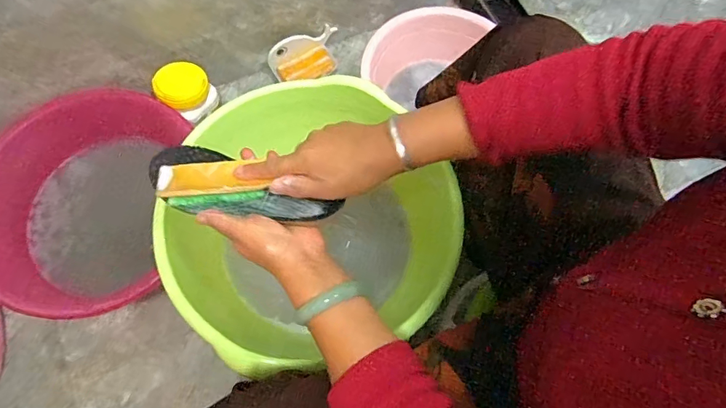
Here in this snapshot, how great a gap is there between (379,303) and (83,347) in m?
0.53

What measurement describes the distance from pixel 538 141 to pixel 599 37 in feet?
2.72

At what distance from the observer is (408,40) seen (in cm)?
88.0

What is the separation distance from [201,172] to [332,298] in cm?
18.3

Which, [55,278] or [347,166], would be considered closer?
[347,166]

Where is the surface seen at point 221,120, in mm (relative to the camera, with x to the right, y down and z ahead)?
(-188, -112, 583)

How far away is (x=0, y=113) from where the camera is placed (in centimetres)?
75.7

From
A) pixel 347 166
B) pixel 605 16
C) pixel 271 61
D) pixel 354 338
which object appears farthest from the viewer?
pixel 605 16

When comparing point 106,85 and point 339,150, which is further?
point 106,85

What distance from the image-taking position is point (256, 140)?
2.031 ft

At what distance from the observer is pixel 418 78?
3.094 feet

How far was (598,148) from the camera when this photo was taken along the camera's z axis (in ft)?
1.10

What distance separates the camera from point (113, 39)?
0.73m

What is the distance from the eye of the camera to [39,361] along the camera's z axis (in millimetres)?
746

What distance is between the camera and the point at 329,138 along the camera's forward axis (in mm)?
400

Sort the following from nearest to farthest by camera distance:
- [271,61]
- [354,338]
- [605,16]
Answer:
[354,338], [271,61], [605,16]

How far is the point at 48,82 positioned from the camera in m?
0.75

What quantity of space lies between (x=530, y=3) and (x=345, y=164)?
86.7 centimetres

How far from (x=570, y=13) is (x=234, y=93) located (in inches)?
30.92

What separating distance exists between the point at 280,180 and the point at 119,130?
1.965 feet

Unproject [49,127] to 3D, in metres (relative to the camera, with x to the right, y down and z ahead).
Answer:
(-0.547, -0.134, 0.768)

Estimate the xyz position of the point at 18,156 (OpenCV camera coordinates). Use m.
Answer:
(-0.590, -0.082, 0.752)

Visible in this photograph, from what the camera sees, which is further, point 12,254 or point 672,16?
point 672,16
